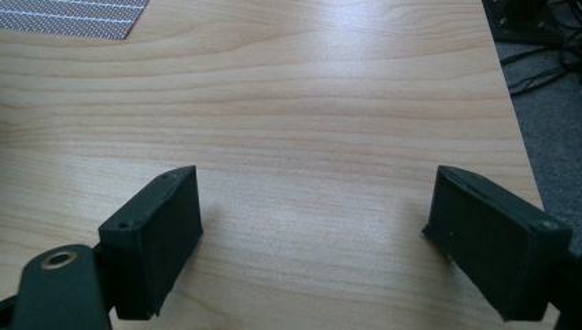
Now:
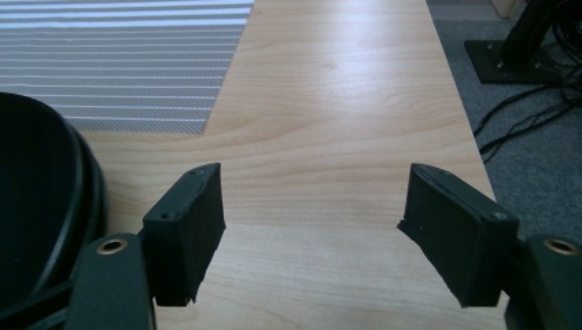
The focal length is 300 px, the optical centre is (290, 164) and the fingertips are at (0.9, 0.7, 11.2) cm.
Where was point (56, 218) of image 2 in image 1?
out of view
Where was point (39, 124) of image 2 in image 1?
out of view
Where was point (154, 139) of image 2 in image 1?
[55, 43]
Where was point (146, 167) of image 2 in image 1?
[37, 80]
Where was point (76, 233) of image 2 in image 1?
out of view
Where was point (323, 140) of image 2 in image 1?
[294, 58]
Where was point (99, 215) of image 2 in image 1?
out of view
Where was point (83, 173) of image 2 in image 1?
out of view
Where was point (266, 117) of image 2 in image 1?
[220, 23]
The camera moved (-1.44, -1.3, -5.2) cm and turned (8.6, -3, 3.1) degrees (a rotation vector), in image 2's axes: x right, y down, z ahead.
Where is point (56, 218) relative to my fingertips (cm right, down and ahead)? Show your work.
In image 1: out of view, so can't triangulate
Depth: about 13.3 cm
Right of the camera = (x - centre x) * depth / focal length = (56 - 290) * 13.3 / 300 = -10.4 cm
Down from the camera = (y - centre y) * depth / focal length = (218 - 164) * 13.3 / 300 = 2.4 cm
Offset = (right, down, depth) - fingertips = (-10.4, 2.4, 13.3) - (0.9, 0.7, 11.2) = (-11.3, 1.7, 2.1) cm
Between the fingers? no
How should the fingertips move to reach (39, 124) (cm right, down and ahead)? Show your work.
In image 1: out of view, so can't triangulate
Depth: about 16.1 cm
Right of the camera: about -13.7 cm
Down from the camera: about -2.2 cm
Offset = (right, down, depth) - fingertips = (-13.7, -2.2, 16.1) - (0.9, 0.7, 11.2) = (-14.6, -2.9, 4.9) cm
Between the fingers? no
